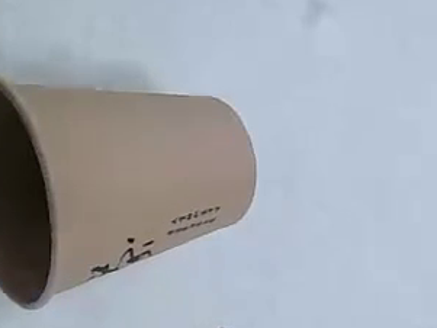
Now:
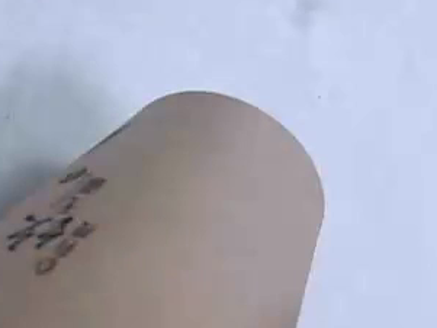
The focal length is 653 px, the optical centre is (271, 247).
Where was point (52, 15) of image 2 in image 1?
[135, 38]
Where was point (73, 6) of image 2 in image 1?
[147, 31]
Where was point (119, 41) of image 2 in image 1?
[175, 51]
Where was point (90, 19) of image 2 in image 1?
[158, 38]
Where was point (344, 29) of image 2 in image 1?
[348, 28]
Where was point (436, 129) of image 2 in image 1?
[425, 100]
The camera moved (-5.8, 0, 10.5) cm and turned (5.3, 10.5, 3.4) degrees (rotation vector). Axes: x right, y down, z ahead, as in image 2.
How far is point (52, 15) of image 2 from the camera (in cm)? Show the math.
In image 1: (135, 38)
Lens distortion: small
Without the rotation = (135, 38) rotated by (-5.3, -10.5, -3.4) degrees = (-2, 105)
Disparity in y = 105 - 15 = 90 px
Pixels from centre = 105 - 247 = -142 px
Depth = (focal length * move down - pixels from centre * move ahead) / disparity = (653 * 0 - (-142) * 10.5) / 90 = (0 - (-1491)) / 90 = 1491 / 90 = 16.6 cm
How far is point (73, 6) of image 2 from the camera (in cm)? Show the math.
In image 1: (147, 31)
Lens distortion: small
Without the rotation = (147, 31) rotated by (-5.3, -10.5, -3.4) degrees = (11, 98)
Disparity in y = 98 - 6 = 92 px
Pixels from centre = 98 - 247 = -149 px
Depth = (focal length * move down - pixels from centre * move ahead) / disparity = (653 * 0 - (-149) * 10.5) / 92 = (0 - (-1564.5)) / 92 = 1564.5 / 92 = 17.0 cm
